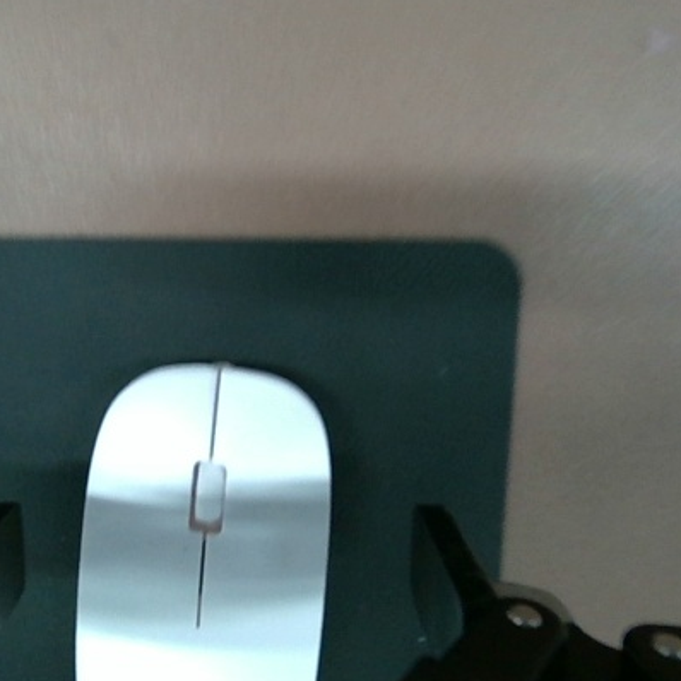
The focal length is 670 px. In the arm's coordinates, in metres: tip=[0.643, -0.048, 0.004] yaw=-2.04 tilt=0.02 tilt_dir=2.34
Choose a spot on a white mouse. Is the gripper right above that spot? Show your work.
White mouse: at (201, 532)
Going straight down, the gripper lands at: (217, 542)
Gap right in the picture ≈ -0.003 m
Gap up in the picture ≈ 0.005 m
Picture right, in the arm's axes = (cos(yaw), sin(yaw)) = (cos(-2.04), sin(-2.04)) = (-0.452, -0.892)
Picture up, in the arm's axes = (-sin(yaw), cos(yaw)) = (0.892, -0.452)
Move = gap right × picture right + gap up × picture up = -0.003 × (-0.452, -0.892) + 0.005 × (0.892, -0.452) = (0.006, 0.000) m
New position = tip + move = (0.643, -0.048) + (0.006, 0.000) = (0.649, -0.048) m
Length of the move = √(0.006² + 0.000²) = 0.006 m
Lined up (within 0.02 m)? 0.006 < 0.02, so yes
